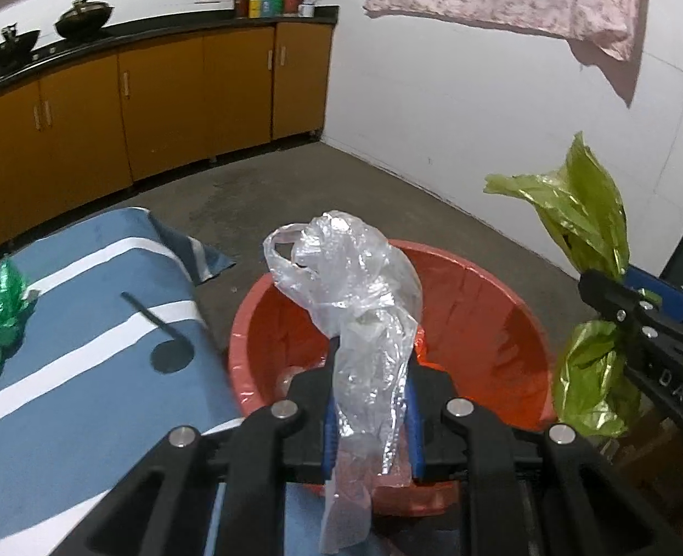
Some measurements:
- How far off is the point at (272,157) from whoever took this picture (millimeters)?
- 1713 mm.
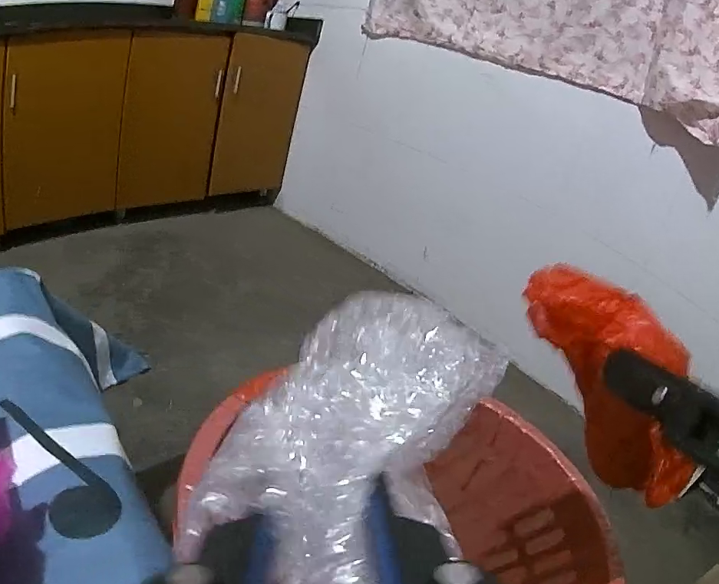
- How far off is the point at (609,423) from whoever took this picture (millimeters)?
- 164 mm.
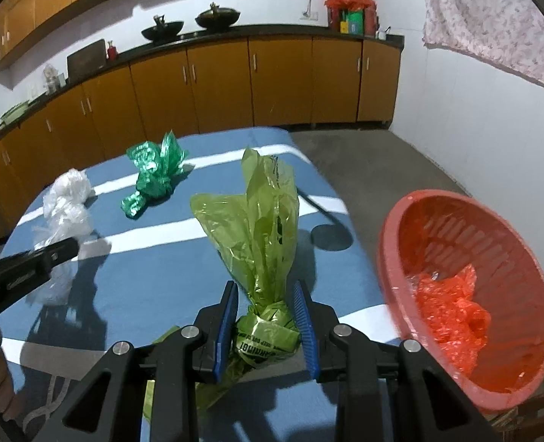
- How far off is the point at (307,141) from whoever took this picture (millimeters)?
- 1470 mm.
